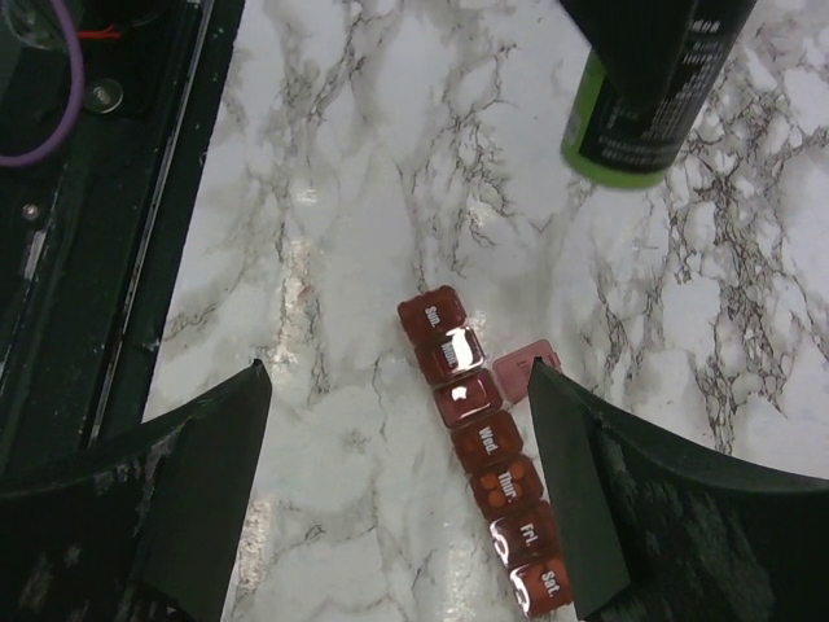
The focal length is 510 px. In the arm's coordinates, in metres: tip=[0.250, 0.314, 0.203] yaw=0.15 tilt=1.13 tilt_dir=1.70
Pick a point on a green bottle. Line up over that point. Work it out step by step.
Green bottle: pixel (617, 145)
Going straight down, the gripper lands at: (400, 419)
Gap right in the image ≈ 0.086 m
Gap up in the image ≈ 0.094 m
Image right, in the arm's axes = (cos(yaw), sin(yaw)) = (cos(0.15), sin(0.15)) = (0.989, 0.149)
Image up, in the arm's axes = (-sin(yaw), cos(yaw)) = (-0.149, 0.989)
Move = gap right × image right + gap up × image up = 0.086 × (0.989, 0.149) + 0.094 × (-0.149, 0.989) = (0.071, 0.106) m
Goal = tip + move = (0.250, 0.314) + (0.071, 0.106) = (0.321, 0.420) m
Distance to move = √(0.071² + 0.106²) = 0.128 m
Lined up to begin with (within 0.02 m)? 0.128 ≥ 0.02, so no
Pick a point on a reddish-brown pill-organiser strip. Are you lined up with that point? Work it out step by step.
Reddish-brown pill-organiser strip: pixel (505, 480)
Going straight down, the gripper lands at: (400, 419)
Gap right in the image ≈ 0.062 m
Gap up in the image ≈ -0.038 m
Image right, in the arm's axes = (cos(yaw), sin(yaw)) = (cos(0.15), sin(0.15)) = (0.989, 0.149)
Image up, in the arm's axes = (-sin(yaw), cos(yaw)) = (-0.149, 0.989)
Move = gap right × image right + gap up × image up = 0.062 × (0.989, 0.149) + (-0.038) × (-0.149, 0.989) = (0.067, -0.028) m
Goal = tip + move = (0.250, 0.314) + (0.067, -0.028) = (0.317, 0.286) m
Distance to move = √(0.067² + (-0.028)²) = 0.073 m
Lined up (within 0.02 m)? 0.073 ≥ 0.02, so no
